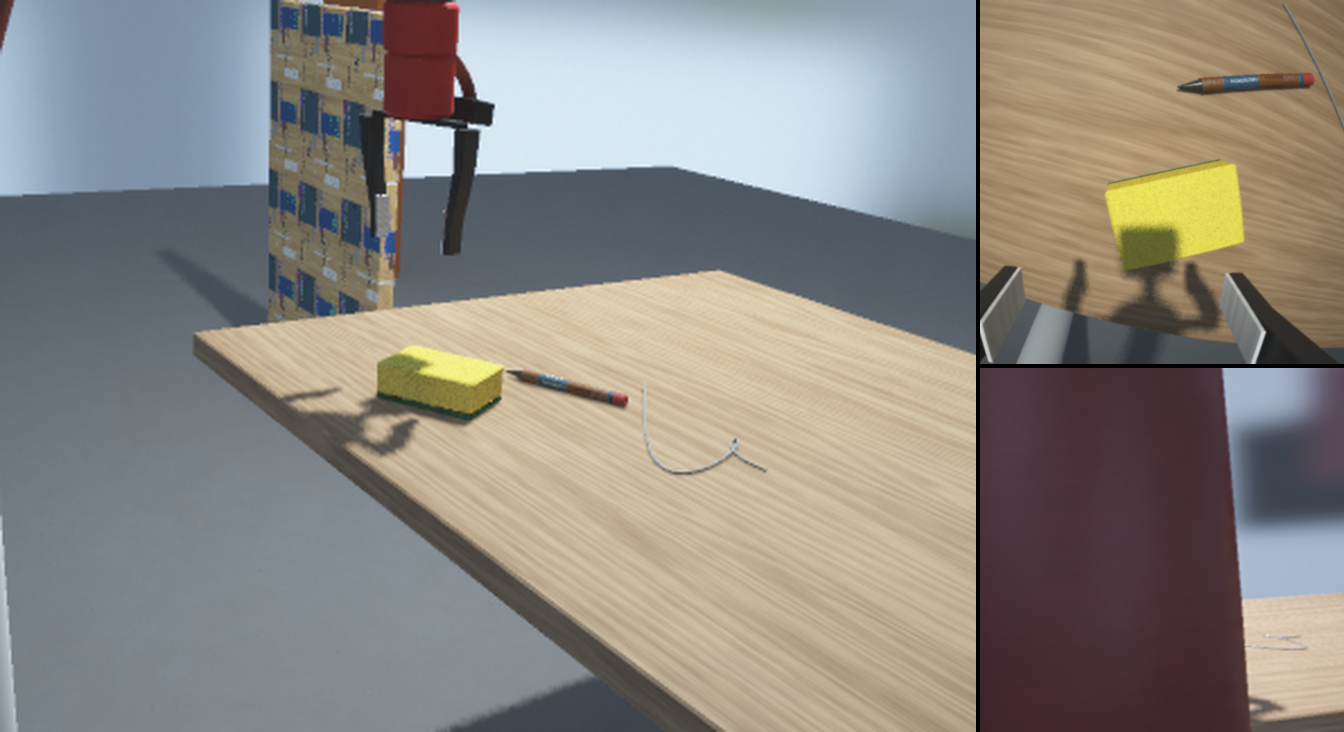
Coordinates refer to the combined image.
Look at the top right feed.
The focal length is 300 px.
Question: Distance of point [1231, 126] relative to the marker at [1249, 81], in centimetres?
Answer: approx. 4.4 cm

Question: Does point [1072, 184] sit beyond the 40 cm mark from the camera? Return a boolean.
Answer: false

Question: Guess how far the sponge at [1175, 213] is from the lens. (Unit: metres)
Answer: approx. 0.235 m

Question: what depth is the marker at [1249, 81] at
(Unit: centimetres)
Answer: approx. 25.0 cm

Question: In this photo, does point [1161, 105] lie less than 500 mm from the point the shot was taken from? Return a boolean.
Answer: true

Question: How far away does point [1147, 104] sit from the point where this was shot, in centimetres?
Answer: approx. 25.4 cm

